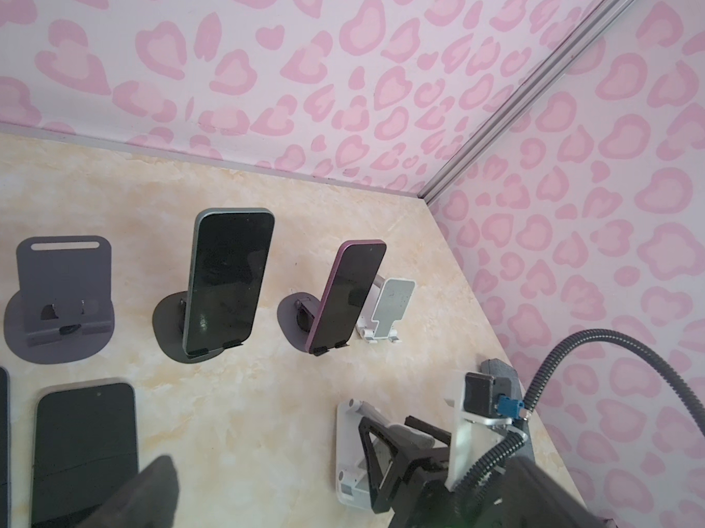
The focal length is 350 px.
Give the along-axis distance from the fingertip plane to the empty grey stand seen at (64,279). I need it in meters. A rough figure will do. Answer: 0.19 meters.
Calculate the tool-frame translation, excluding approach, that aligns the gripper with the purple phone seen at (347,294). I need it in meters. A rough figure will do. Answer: 0.01 meters to the right, then 0.11 meters down.
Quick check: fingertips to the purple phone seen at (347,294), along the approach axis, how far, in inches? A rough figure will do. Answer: 12 inches.
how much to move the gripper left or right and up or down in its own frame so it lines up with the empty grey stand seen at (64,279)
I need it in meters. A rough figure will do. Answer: 0.21 meters to the left, then 0.04 meters down.
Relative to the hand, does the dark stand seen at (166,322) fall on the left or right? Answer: Left.
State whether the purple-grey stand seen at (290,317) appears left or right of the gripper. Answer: Left.
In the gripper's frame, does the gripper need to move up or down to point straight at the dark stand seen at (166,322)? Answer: Down.
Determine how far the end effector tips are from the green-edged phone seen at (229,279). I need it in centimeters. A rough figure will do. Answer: 25 centimeters.
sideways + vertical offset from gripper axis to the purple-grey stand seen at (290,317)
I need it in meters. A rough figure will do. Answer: 0.06 meters to the left, then 0.17 meters down.
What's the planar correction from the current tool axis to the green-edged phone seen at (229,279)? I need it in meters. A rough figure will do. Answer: 0.10 meters to the left, then 0.06 meters down.
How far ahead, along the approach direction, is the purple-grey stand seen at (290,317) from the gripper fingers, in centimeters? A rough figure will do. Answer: 34 centimeters.
